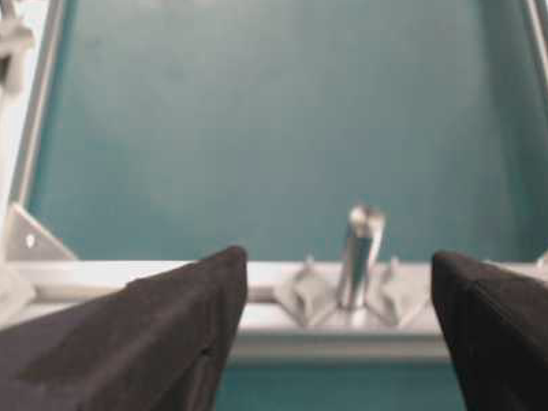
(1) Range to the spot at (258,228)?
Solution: 384 mm.
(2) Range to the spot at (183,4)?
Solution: 464 mm.
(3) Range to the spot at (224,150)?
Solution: 408 mm.
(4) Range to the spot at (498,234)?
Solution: 386 mm.
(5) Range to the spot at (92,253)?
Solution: 372 mm.
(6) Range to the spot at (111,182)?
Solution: 395 mm.
